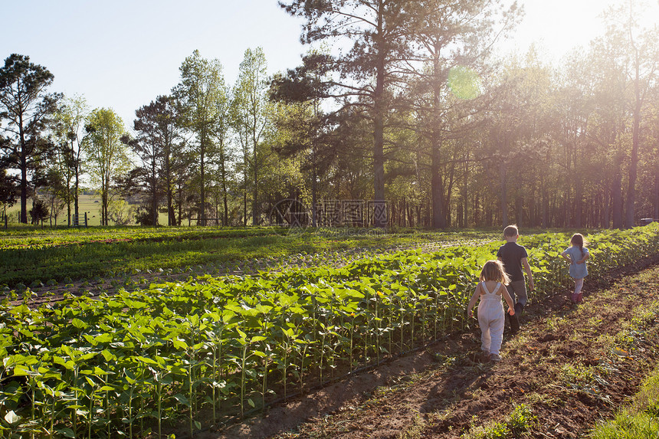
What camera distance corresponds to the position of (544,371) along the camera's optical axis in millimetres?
4434

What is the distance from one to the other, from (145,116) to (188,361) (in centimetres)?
4542

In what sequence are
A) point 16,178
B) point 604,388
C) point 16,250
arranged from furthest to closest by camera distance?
point 16,178
point 16,250
point 604,388

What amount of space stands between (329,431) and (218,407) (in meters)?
1.06

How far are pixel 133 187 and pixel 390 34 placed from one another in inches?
1316

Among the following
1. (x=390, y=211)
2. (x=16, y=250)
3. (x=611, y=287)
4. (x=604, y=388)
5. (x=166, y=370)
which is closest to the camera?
(x=166, y=370)

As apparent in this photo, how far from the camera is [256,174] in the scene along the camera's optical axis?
3469 centimetres

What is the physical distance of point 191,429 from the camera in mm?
3178

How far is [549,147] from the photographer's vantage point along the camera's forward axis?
23547 millimetres

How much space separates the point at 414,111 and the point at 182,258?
14796 millimetres

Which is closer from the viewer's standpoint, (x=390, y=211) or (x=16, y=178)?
(x=16, y=178)

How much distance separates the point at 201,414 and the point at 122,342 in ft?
3.61

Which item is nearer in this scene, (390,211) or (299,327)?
(299,327)

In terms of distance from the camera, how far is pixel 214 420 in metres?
3.36

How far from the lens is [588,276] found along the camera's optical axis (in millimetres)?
10133

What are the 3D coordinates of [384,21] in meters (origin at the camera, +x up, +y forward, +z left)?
(10.22, 20.70, -2.82)

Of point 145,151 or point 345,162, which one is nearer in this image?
point 345,162

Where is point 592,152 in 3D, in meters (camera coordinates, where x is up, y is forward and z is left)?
(5.49, 32.75, -21.44)

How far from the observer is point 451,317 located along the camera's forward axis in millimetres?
6125

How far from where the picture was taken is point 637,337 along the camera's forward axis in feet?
17.7

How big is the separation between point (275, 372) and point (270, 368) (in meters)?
0.32

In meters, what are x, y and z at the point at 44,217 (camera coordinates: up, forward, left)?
(0.19, 48.97, 34.76)

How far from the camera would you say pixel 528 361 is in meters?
4.83
